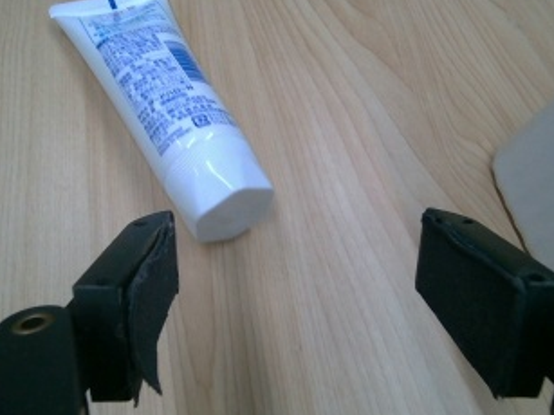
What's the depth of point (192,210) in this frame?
Point (192,210) sits 14.1 centimeters from the camera.
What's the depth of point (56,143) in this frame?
Point (56,143) sits 17.9 centimeters from the camera.
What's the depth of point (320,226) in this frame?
Point (320,226) sits 18.2 centimeters from the camera.
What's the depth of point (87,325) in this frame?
Point (87,325) sits 6.5 centimeters from the camera.
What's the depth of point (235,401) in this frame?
Point (235,401) sits 14.7 centimeters from the camera.
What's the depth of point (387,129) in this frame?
Point (387,129) sits 21.2 centimeters from the camera.
